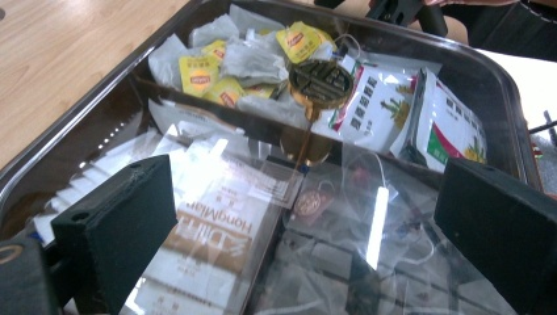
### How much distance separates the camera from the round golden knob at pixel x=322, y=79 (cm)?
In this image, the depth of the round golden knob at pixel x=322, y=79 is roughly 13.8 cm.

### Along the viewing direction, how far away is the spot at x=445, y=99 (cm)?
Along the camera's viewing axis, the spot at x=445, y=99 is 19.2 cm out.

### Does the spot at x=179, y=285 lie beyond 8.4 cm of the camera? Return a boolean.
true

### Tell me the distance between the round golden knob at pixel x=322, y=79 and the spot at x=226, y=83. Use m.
The estimated distance from the spot at x=226, y=83 to the round golden knob at pixel x=322, y=79 is 0.084 m.

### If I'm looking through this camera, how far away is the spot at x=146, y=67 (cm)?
The distance between the lens and the spot at x=146, y=67 is 18.9 cm.

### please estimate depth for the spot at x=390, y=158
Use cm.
From the viewpoint of this photo, the spot at x=390, y=158 is 16.3 cm away.

